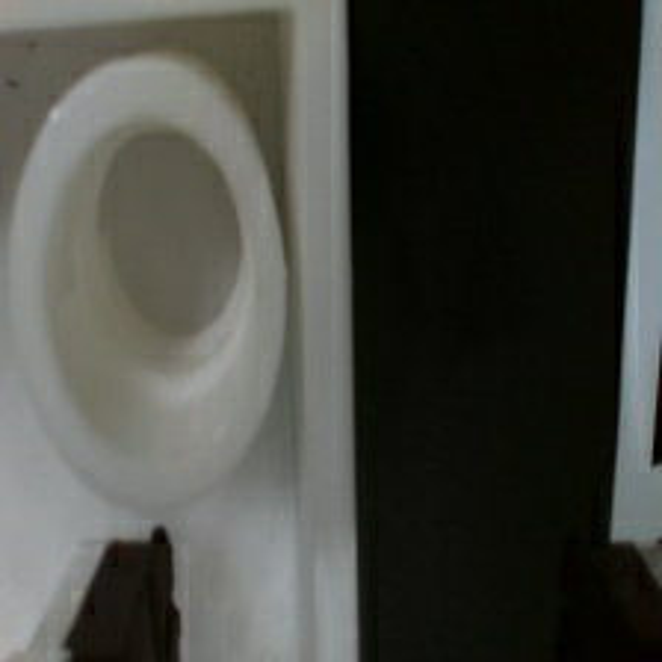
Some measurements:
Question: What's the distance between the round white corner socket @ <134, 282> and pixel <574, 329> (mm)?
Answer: ~97 mm

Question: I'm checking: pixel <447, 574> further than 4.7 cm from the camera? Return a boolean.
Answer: True

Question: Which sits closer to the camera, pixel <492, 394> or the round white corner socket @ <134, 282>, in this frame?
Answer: The nearer one is the round white corner socket @ <134, 282>.

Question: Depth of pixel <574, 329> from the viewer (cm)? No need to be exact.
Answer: Estimated at 11 cm.

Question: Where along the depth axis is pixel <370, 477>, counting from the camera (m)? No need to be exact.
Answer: 0.11 m.

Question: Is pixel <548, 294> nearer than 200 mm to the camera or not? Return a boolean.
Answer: True

